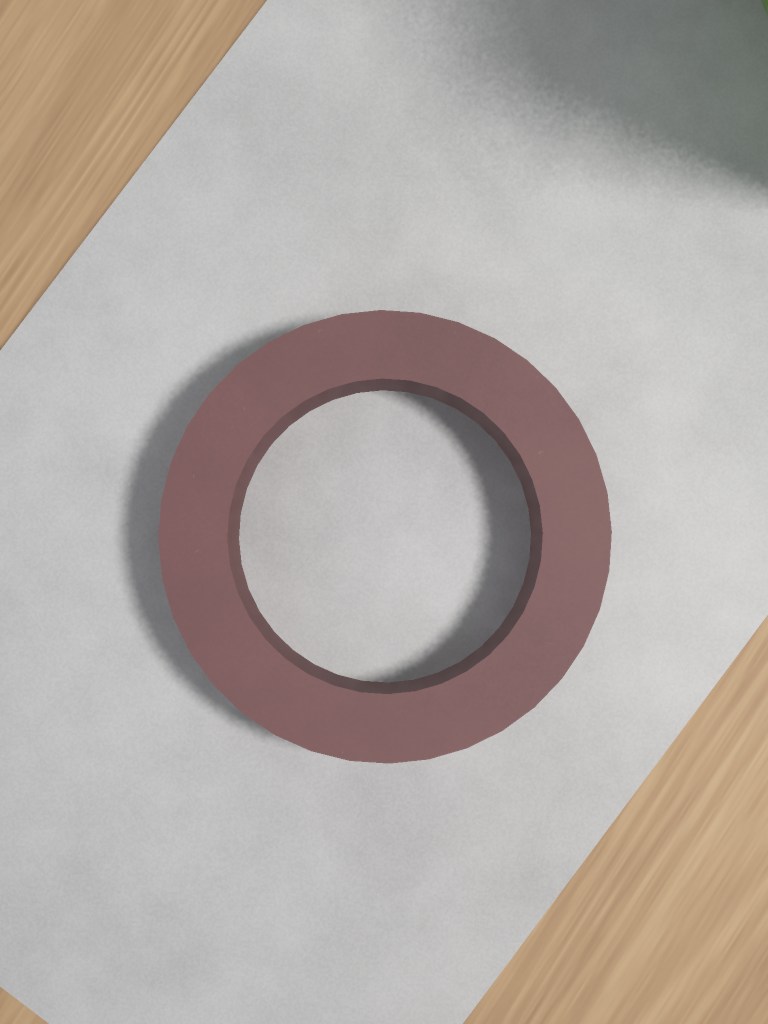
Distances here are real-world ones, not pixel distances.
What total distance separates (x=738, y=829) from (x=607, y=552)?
8.6 centimetres

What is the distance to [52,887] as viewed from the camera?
0.319 meters

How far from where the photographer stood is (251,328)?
32.2cm

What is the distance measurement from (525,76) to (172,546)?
0.503ft

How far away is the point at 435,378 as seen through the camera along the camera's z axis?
0.298 m

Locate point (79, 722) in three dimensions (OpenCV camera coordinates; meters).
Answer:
(-0.079, 0.055, 0.320)

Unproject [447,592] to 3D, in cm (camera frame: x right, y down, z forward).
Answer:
(1.7, 2.1, 32.1)

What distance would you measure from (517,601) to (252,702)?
73 mm

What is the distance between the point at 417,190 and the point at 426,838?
0.169 meters

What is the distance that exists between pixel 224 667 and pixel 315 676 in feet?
0.072

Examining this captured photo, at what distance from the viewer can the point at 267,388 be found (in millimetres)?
298

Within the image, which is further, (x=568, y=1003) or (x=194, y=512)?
(x=568, y=1003)

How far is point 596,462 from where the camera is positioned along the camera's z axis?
0.976 ft

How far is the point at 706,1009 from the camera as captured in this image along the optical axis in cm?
32.0

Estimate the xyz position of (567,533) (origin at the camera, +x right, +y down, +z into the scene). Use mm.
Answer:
(44, 5, 297)

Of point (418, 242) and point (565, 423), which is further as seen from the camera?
point (418, 242)

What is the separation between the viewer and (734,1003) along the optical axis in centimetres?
32.0

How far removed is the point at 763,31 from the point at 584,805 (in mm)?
208

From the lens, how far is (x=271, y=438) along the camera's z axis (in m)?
0.313

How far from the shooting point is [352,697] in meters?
0.296
